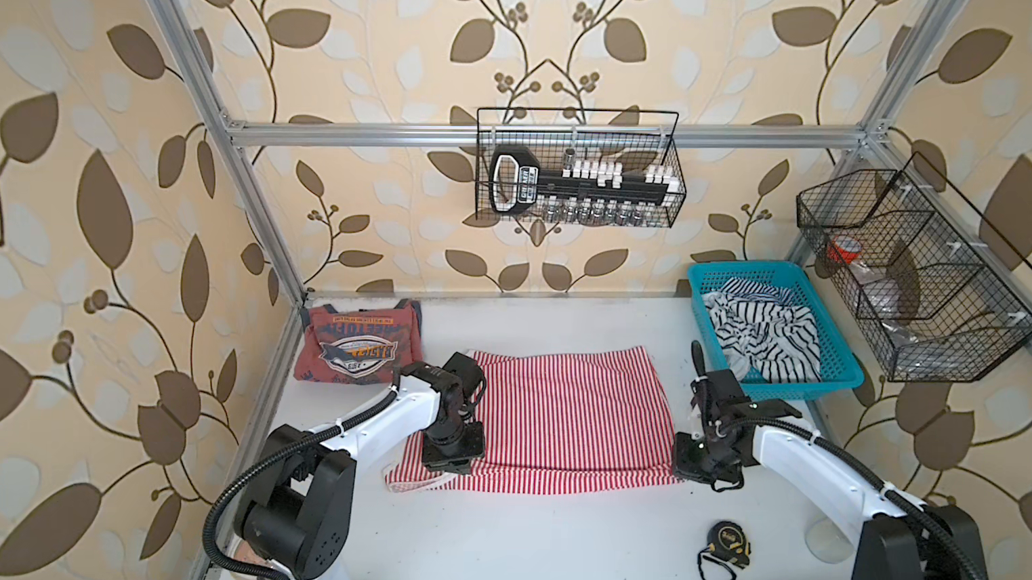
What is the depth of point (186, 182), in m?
0.839
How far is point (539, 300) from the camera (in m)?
1.234
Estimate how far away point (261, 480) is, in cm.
48.4
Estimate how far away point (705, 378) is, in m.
0.725
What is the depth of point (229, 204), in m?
1.001
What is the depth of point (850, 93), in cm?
89.0
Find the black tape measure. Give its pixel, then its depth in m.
(727, 540), 0.830 m
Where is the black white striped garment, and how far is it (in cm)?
(760, 328), 109.0 cm
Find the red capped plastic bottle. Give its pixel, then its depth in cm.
(845, 247), 89.6 cm
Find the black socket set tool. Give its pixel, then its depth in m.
(588, 191), 0.847 m
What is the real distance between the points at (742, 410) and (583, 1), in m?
0.665
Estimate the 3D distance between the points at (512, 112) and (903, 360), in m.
0.727
